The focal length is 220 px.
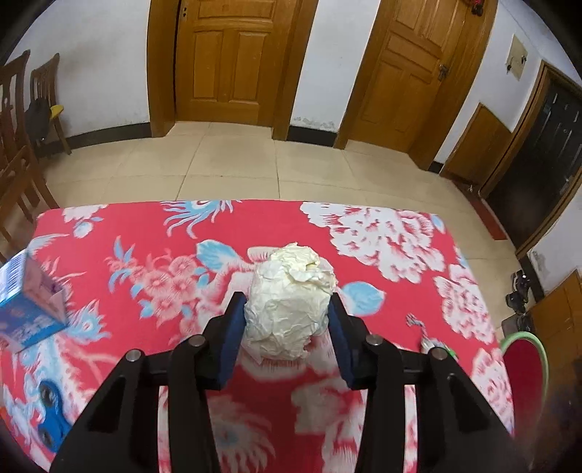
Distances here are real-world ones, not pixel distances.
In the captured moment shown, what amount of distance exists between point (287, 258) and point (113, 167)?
1.51m

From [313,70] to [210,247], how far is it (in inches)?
54.68

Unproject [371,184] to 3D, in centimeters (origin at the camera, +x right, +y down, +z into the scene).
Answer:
(53.1, -35.8, 132.8)

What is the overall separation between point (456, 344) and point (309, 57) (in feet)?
4.79

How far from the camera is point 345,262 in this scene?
0.20m

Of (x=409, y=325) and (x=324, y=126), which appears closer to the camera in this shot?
(x=409, y=325)

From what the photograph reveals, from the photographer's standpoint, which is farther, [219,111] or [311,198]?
[219,111]

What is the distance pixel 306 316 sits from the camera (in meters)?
0.11

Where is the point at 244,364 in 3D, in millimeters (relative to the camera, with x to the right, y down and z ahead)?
(-29, 82, 131)

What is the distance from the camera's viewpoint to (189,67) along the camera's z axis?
1125 mm

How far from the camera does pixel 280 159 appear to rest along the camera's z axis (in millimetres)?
1296

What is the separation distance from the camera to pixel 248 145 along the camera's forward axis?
1349 millimetres

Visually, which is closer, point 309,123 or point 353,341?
point 353,341

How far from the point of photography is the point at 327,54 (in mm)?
983

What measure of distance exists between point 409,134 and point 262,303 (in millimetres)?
2197

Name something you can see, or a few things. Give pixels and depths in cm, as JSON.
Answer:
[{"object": "desk", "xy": [254, 222], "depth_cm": 20.9}]

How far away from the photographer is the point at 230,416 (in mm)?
106

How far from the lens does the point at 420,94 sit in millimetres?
1346
